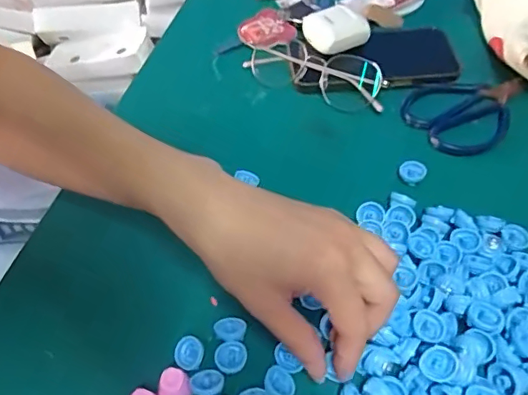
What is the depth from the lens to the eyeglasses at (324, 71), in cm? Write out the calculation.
Edges: (242, 66), (380, 103)
Real size across the view ≈ 12.6 cm
Apparent size = √((380 − 242)² + (103 − 66)²) = 143 px
Focal length ≈ 500 px
Distance = focal length × real size / apparent size = 500 × 12.6 / 143 = 44.1 cm
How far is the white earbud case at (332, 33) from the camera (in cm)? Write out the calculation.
Edges: (305, 39), (366, 18)
Real size across the view ≈ 5.9 cm
Apparent size = √((366 − 305)² + (39 − 18)²) = 65 px
Distance = focal length × real size / apparent size = 500 × 5.9 / 65 = 45.4 cm
